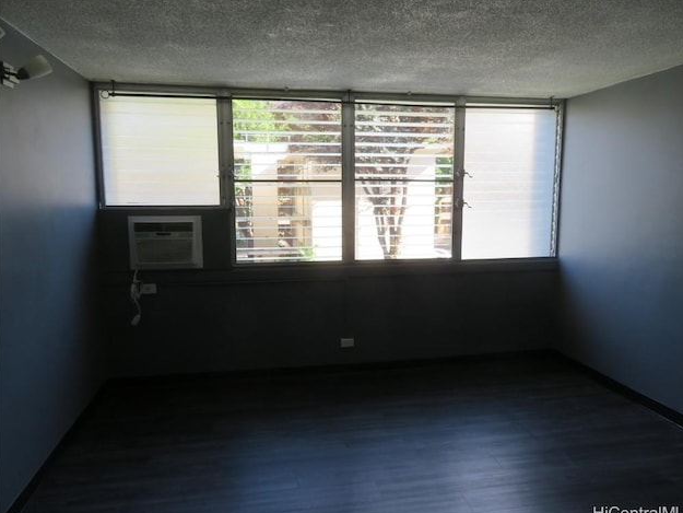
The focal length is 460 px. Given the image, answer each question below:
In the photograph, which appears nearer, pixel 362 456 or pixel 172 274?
pixel 362 456

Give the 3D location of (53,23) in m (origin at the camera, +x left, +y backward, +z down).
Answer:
(1.40, -2.22, -1.13)

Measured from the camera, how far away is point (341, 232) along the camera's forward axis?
152 inches

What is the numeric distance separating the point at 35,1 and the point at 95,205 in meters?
1.73

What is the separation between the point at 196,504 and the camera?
2.27 meters

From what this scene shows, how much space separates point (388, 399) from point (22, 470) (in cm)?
226

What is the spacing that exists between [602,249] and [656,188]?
68 cm

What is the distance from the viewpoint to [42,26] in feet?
7.40

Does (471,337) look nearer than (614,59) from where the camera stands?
No

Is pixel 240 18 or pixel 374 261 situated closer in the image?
pixel 240 18

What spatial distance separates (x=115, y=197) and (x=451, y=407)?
3.01 m

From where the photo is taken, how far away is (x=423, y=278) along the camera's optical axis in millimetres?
4003

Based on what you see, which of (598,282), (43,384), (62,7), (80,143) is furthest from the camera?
(598,282)

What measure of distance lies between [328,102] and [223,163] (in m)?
0.98

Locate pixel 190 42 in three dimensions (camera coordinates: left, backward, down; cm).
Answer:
(83, -251, -118)

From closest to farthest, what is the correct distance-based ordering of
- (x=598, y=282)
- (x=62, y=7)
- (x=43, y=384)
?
(x=62, y=7) → (x=43, y=384) → (x=598, y=282)

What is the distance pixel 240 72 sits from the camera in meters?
3.15

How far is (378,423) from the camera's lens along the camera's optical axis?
121 inches

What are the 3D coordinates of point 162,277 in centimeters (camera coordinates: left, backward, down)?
(142, -363, 16)

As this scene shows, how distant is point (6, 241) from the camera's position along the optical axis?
2143 millimetres

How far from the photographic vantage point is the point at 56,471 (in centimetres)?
254

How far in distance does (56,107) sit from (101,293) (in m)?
1.43

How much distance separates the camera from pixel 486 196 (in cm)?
407
